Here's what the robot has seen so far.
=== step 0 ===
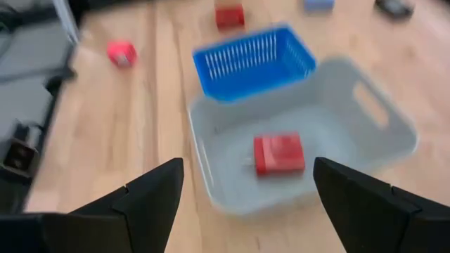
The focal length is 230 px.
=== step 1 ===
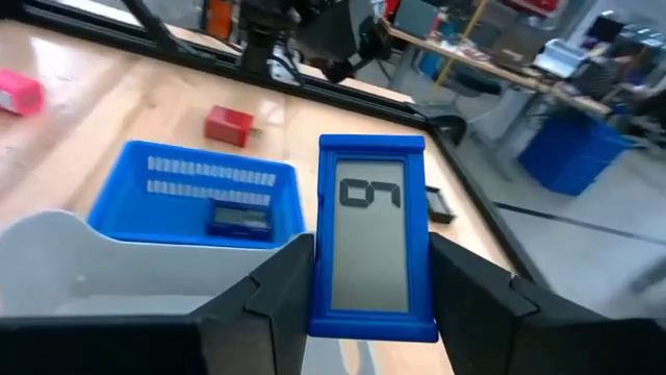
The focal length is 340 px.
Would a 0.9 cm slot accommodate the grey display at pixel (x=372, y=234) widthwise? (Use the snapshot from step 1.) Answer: Nope
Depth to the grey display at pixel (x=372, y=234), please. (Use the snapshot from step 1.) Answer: Around 9.6 cm
